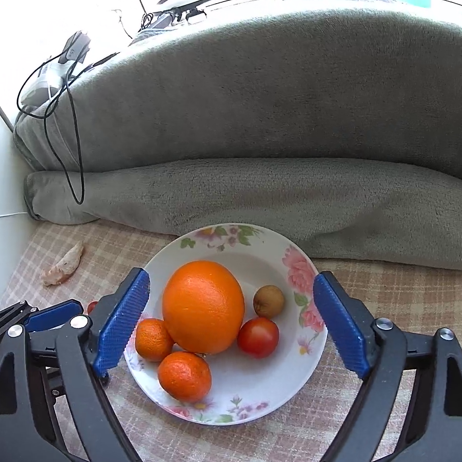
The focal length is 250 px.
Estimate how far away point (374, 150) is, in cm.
17.3
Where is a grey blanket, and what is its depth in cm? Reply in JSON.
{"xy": [307, 135], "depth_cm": 18.9}
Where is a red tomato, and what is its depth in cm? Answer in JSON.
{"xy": [258, 337], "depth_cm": 16.1}
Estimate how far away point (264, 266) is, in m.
0.21
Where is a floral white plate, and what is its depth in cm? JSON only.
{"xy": [260, 385], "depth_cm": 14.4}
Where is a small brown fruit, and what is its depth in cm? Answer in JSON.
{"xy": [268, 301], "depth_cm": 18.3}
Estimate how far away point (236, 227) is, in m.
0.23
